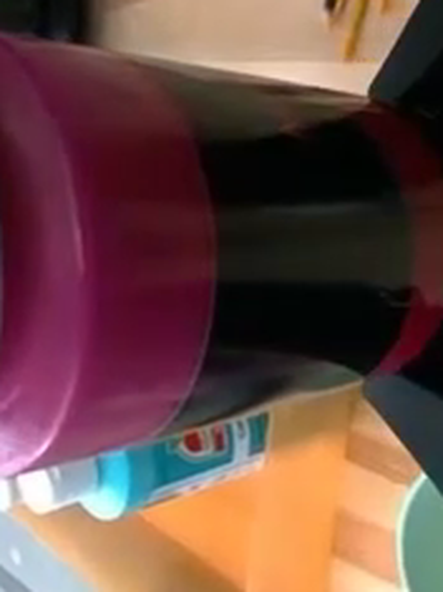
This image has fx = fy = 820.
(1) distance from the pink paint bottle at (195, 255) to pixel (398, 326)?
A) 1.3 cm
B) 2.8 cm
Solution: B) 2.8 cm
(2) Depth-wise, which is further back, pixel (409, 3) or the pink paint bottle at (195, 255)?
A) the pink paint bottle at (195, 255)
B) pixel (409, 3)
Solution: B) pixel (409, 3)
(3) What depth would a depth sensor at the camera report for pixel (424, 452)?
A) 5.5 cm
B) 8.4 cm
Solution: B) 8.4 cm
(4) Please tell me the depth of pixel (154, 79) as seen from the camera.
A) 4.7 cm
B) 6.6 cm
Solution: B) 6.6 cm
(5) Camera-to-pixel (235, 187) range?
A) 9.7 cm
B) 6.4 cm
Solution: B) 6.4 cm
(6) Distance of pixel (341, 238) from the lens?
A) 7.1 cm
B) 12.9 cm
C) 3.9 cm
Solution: A) 7.1 cm
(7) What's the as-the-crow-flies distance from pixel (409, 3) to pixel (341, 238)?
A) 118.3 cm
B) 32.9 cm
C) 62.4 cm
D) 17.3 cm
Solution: B) 32.9 cm
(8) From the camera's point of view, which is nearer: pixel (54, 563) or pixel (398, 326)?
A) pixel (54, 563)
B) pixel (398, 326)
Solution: B) pixel (398, 326)
